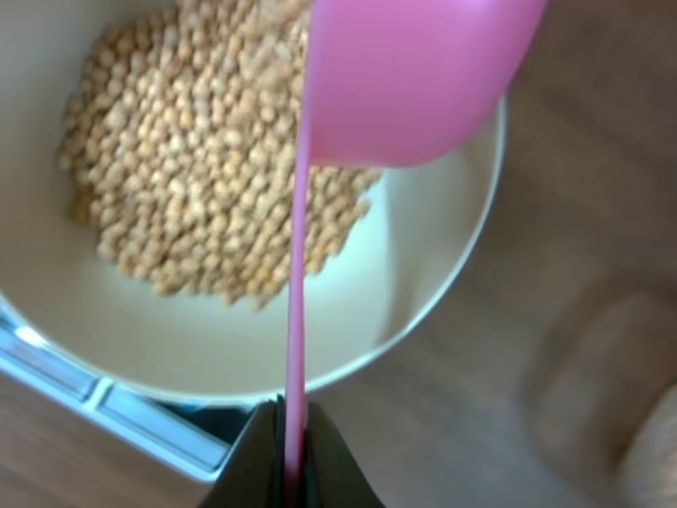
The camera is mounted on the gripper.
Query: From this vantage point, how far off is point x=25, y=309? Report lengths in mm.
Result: About 131 mm.
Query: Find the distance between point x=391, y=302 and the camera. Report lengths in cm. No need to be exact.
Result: About 16 cm.
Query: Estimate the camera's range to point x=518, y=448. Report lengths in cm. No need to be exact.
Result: About 26 cm.
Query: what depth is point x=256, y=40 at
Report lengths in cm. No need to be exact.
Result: About 18 cm.
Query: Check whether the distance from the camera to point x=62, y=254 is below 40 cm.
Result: Yep.
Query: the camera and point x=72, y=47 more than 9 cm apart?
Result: Yep.
